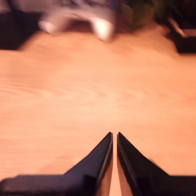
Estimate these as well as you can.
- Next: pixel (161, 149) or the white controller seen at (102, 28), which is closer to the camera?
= pixel (161, 149)
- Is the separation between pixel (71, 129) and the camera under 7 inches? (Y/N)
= N.
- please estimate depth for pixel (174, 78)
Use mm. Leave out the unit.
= 281
